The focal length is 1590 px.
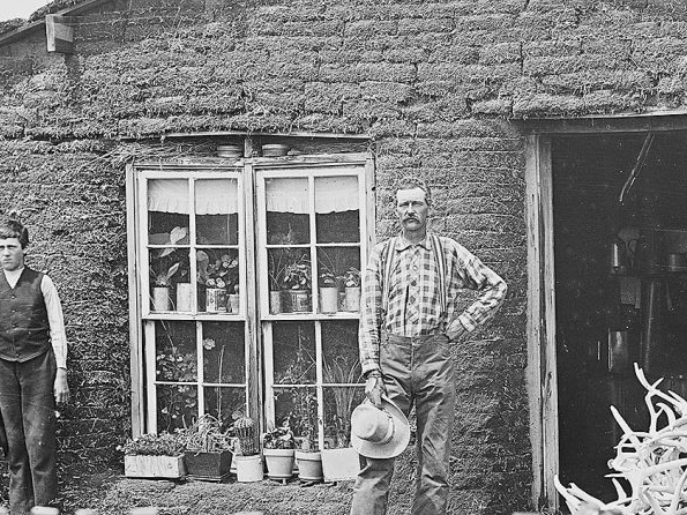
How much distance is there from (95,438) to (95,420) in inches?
4.5

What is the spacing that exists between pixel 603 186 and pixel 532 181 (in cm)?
270

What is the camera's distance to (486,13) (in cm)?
986

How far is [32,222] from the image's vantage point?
10.8 metres

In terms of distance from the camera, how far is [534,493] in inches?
388

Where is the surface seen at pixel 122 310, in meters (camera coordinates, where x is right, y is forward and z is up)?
(-1.45, 10.72, -0.35)

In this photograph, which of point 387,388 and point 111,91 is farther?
point 111,91

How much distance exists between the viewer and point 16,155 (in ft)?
35.7

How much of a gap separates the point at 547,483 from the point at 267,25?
3.44 m

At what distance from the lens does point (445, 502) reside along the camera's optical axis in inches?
344

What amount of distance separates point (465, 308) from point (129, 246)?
249cm

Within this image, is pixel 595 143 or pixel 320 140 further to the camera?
pixel 595 143

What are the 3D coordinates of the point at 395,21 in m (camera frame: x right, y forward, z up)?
(0.33, 10.09, 1.49)

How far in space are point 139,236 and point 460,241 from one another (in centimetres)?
226

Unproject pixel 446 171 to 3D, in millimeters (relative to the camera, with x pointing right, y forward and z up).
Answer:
(635, 9848, 532)

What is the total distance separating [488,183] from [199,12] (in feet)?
7.54

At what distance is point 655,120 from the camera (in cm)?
962

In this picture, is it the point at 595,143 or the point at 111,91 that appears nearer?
the point at 111,91

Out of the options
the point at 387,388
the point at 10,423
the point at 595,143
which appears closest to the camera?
the point at 387,388

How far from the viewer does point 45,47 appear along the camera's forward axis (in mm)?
10902

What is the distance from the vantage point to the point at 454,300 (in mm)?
8997

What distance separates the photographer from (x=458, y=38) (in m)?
9.91

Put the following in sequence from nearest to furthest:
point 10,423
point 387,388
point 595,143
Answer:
1. point 387,388
2. point 10,423
3. point 595,143
